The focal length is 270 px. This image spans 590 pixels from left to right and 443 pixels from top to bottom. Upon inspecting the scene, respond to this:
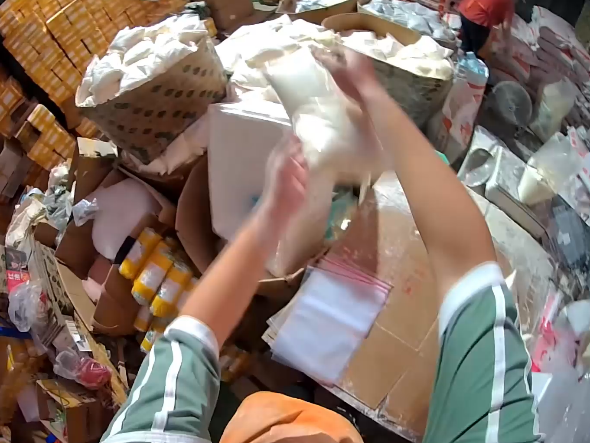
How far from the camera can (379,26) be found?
130.8 cm

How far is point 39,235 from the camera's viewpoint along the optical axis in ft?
3.08

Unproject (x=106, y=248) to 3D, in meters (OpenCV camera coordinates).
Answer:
(-0.857, 0.137, 0.997)

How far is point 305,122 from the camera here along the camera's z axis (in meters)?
0.44

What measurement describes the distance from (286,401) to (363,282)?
434mm

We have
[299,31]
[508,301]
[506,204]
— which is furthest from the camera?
[299,31]

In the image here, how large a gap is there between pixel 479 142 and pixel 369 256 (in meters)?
0.74

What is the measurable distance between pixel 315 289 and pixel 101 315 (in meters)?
0.91

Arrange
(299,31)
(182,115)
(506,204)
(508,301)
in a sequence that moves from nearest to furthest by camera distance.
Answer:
1. (508,301)
2. (506,204)
3. (182,115)
4. (299,31)

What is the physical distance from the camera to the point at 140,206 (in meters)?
1.00

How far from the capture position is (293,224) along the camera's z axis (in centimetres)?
89.3

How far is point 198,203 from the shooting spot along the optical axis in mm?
1079

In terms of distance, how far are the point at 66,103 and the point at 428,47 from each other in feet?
10.16

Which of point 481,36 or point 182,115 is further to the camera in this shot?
point 481,36

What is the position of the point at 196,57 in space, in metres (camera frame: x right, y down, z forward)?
(-0.369, -0.635, 0.841)

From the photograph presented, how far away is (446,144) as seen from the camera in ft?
4.71

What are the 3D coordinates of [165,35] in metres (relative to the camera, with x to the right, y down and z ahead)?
(-0.535, -0.793, 0.831)

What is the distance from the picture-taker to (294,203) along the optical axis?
0.44 m

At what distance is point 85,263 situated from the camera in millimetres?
1110

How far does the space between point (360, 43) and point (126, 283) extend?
6.134 feet

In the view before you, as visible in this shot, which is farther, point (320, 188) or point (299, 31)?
point (299, 31)

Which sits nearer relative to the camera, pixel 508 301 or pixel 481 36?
pixel 508 301

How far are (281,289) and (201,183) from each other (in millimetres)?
610
